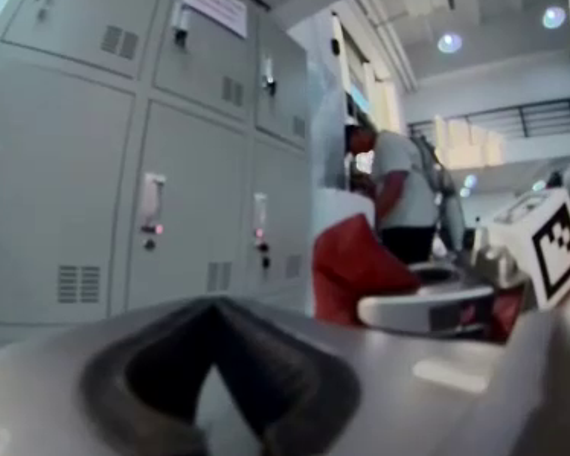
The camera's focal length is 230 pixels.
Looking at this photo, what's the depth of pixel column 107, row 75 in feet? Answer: 0.9 ft
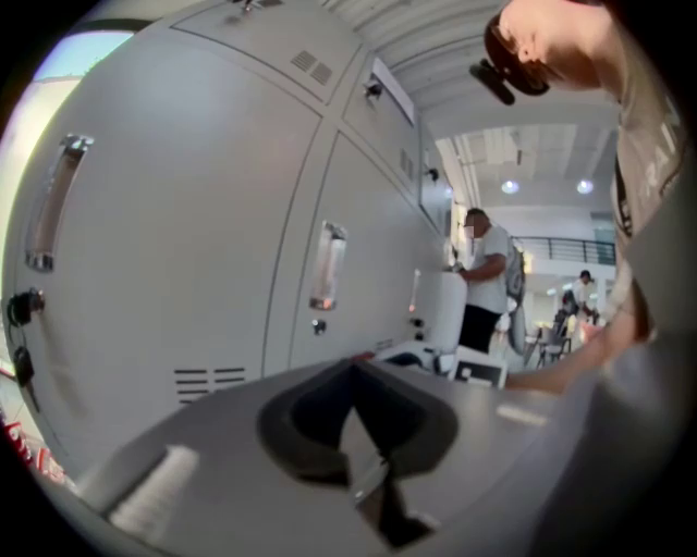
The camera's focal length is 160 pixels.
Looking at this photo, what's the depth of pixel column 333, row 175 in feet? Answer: 0.6 ft
